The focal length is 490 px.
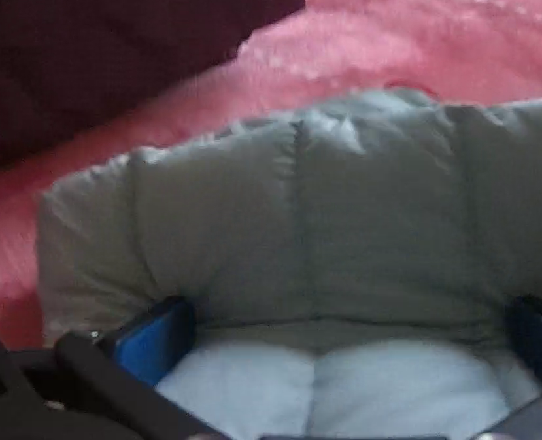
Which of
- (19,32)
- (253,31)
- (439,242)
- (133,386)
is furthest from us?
(253,31)

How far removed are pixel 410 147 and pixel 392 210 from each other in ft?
0.065

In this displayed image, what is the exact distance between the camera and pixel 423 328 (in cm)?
14.1

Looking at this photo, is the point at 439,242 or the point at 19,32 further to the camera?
the point at 19,32

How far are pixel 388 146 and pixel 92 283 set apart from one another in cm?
10.0

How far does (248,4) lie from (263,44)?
0.053 metres

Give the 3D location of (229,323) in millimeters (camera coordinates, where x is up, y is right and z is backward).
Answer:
(-32, -13, -149)

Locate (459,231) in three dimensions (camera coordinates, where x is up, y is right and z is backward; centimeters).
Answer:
(-0.4, 5.5, -13.6)

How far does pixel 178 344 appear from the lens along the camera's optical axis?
0.132 metres

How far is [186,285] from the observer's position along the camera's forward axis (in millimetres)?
144

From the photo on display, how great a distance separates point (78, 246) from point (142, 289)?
2.5 cm

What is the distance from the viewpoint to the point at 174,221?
14.3 cm

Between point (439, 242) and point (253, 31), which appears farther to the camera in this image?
point (253, 31)

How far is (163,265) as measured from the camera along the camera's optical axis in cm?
14.3

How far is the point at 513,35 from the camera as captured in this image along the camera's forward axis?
0.288 m

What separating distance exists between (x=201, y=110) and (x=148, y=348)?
0.175 meters

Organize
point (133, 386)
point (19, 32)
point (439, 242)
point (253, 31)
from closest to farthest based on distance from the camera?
point (133, 386), point (439, 242), point (19, 32), point (253, 31)

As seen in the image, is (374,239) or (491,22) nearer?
(374,239)

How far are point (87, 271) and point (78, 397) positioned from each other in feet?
0.207

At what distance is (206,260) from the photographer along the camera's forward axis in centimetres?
14.3

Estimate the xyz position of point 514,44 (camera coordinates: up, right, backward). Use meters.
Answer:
(0.117, 0.159, -0.279)

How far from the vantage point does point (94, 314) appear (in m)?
0.142

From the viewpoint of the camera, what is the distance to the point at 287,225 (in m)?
0.140
